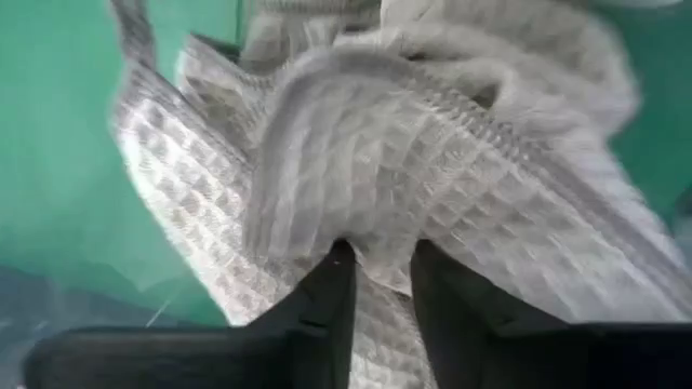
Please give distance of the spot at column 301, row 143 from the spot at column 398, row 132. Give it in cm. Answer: 2.7 centimetres.
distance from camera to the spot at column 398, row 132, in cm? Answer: 9.6 centimetres.
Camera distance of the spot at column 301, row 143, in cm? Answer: 9.8 centimetres.
